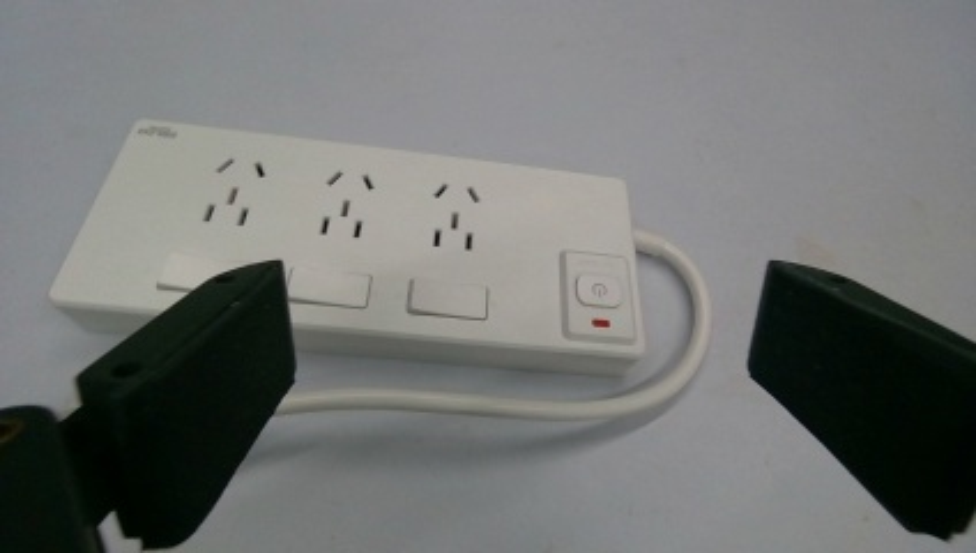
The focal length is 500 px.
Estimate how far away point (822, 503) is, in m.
0.196
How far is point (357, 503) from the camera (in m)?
0.175
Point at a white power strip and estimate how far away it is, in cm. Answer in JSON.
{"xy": [459, 259], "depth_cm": 19.7}
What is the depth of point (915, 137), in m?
0.308
